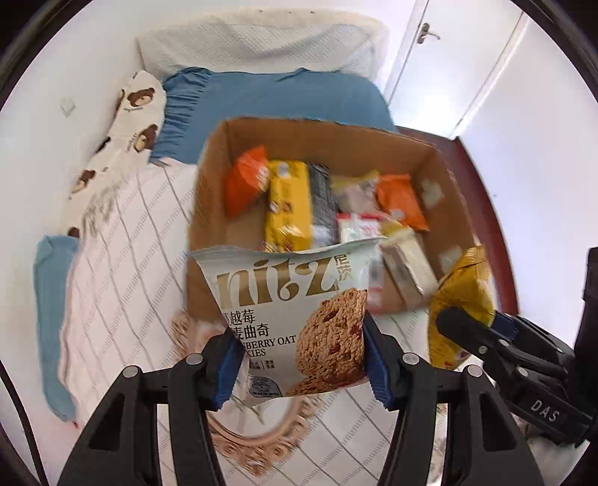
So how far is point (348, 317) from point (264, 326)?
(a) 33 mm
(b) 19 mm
a
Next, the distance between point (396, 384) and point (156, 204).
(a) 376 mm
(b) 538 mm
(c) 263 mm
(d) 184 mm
a
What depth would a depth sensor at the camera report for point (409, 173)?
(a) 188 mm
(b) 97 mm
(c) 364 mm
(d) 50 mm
c
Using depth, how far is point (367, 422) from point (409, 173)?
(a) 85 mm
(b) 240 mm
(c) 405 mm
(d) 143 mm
c
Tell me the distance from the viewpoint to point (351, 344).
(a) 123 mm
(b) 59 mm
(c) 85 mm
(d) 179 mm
c
